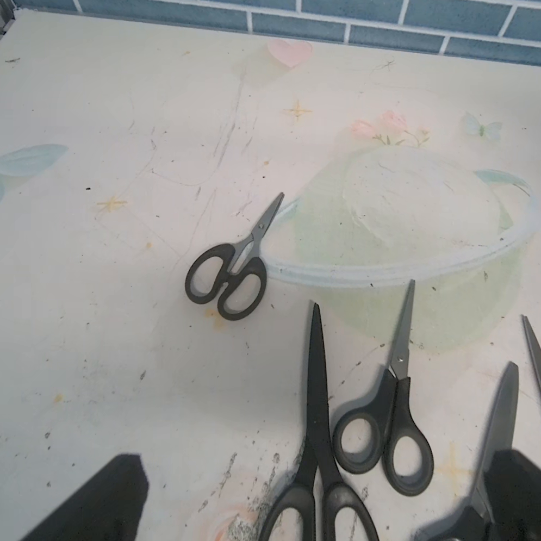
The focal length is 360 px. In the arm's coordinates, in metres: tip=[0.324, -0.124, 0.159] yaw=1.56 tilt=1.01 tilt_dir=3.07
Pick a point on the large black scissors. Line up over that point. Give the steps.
Large black scissors: at (296, 499)
Going straight down, the gripper lands at: (289, 470)
Gap right in the picture: about 0.003 m
Gap up in the picture: about -0.014 m
Picture right, in the arm's axes = (cos(yaw), sin(yaw)) = (cos(1.56), sin(1.56)) = (0.011, 1.000)
Picture up, in the arm's axes = (-sin(yaw), cos(yaw)) = (-1.000, 0.011)
Move = gap right * picture right + gap up * picture up = 0.003 * (0.011, 1.000) + (-0.014) * (-1.000, 0.011) = (0.014, 0.003) m
New position = tip + move = (0.324, -0.124) + (0.014, 0.003) = (0.338, -0.121) m
Distance to move = sqrt(0.014^2 + 0.003^2) = 0.014 m
Lined up before the move (within 0.02 m)? 0.014 < 0.02, so yes
